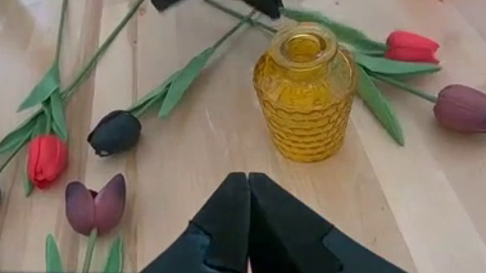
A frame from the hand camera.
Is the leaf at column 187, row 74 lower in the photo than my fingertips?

no

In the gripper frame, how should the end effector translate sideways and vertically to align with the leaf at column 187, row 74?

3.4 cm left; 4.8 cm down

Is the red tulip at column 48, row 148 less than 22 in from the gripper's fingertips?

yes

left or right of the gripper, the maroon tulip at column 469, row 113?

right

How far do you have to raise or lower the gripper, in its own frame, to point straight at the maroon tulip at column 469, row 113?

4.9 cm down

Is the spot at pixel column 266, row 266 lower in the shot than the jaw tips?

yes

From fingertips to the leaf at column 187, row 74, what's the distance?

29.9 cm

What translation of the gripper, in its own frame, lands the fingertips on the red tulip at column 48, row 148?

15.1 cm left; 9.5 cm down; 22.7 cm forward

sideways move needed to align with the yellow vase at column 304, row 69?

4.8 cm right

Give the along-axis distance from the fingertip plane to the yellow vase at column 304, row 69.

16.0 cm

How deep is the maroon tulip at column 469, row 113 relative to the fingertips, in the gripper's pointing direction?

18.7 cm

